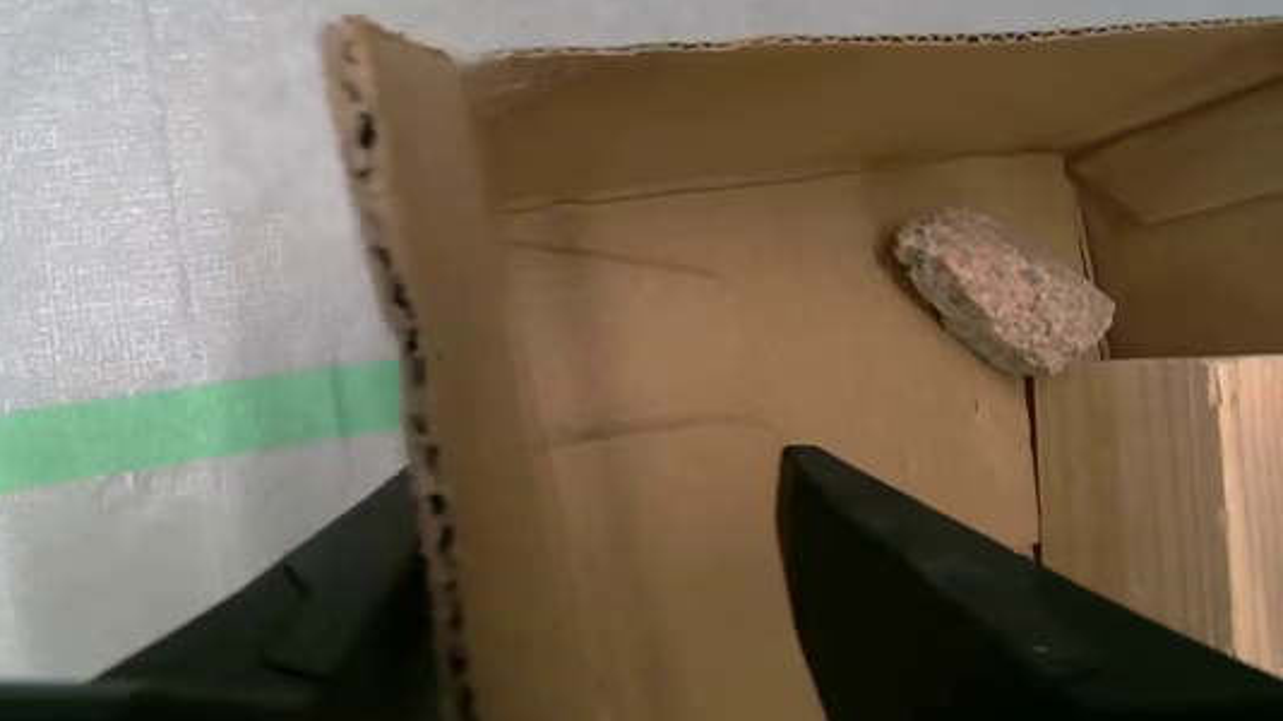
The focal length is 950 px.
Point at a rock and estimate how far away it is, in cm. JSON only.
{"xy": [1007, 299], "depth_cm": 27.2}
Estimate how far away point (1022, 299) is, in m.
0.273
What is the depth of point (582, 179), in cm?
25.0
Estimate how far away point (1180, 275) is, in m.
0.281
